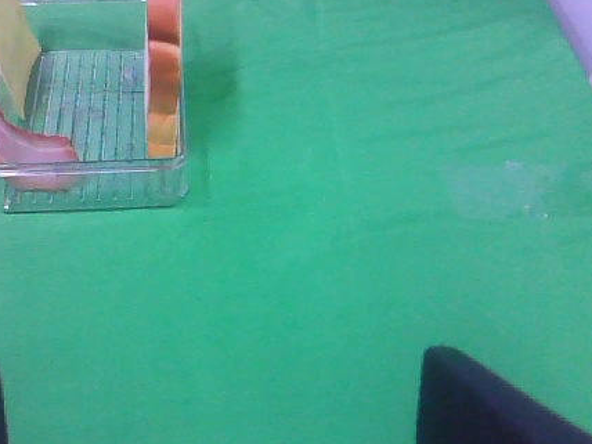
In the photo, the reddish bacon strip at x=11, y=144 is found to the left of the gripper.
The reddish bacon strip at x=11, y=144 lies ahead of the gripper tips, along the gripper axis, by 0.34 m.
